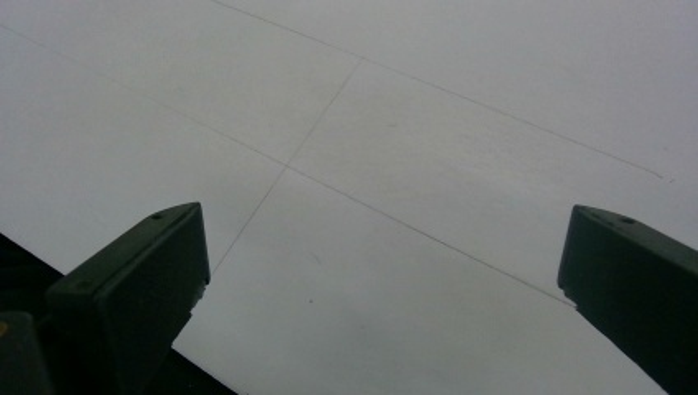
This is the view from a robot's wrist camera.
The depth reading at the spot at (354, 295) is 7.0 inches.
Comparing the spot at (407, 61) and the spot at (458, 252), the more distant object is the spot at (407, 61).
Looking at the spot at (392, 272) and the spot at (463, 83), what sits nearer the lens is the spot at (392, 272).
